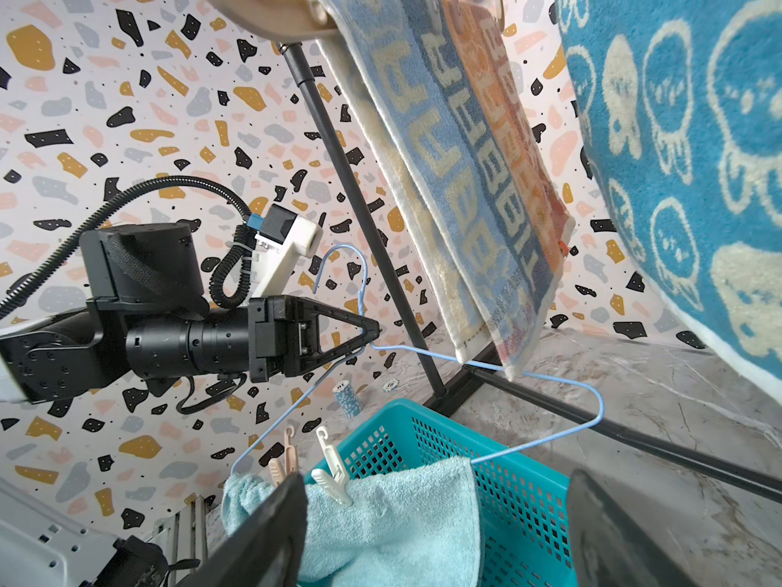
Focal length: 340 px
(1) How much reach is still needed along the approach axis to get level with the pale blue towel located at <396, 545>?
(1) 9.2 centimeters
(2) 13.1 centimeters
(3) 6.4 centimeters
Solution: (2)
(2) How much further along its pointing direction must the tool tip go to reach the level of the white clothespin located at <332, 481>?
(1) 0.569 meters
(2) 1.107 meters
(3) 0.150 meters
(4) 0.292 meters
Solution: (3)
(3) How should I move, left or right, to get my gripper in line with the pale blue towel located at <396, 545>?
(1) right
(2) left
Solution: (2)
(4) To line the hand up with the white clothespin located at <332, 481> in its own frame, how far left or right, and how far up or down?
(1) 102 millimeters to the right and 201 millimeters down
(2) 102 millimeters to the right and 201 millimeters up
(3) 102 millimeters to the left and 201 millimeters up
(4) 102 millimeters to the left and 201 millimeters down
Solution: (4)
